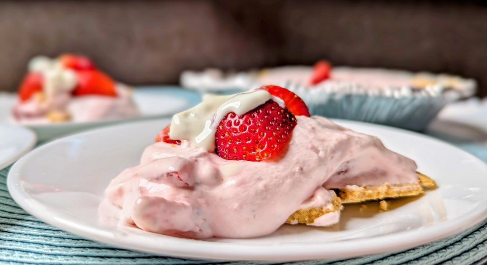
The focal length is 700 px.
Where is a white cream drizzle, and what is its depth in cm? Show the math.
Position in the image: (212, 116)
Edge pixels: (169, 135), (267, 92)
Apparent size = sqrt((267 - 169)^2 + (135 - 92)^2) = 107 px
True size ≈ 4.3 cm
Distance from the camera = focal length * true size / apparent size = 700 * 4.3 / 107 = 28.1 cm
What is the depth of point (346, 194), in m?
0.280
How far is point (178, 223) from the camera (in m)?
0.242
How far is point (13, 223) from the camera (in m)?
0.271
